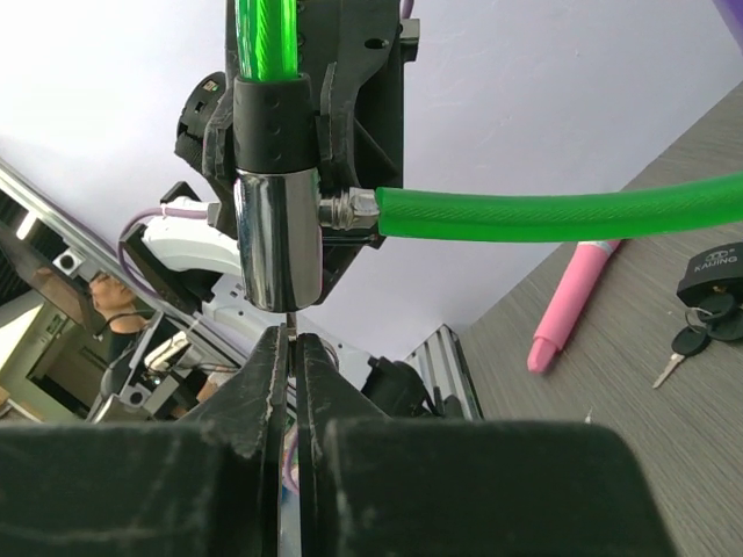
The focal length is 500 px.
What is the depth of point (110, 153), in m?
0.826
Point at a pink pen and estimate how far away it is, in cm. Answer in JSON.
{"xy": [592, 252], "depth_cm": 58.0}
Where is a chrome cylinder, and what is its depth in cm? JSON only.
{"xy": [274, 196], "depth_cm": 11.4}
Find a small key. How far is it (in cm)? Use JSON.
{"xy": [692, 339], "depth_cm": 41.3}
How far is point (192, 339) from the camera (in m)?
0.926
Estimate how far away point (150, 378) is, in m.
0.958
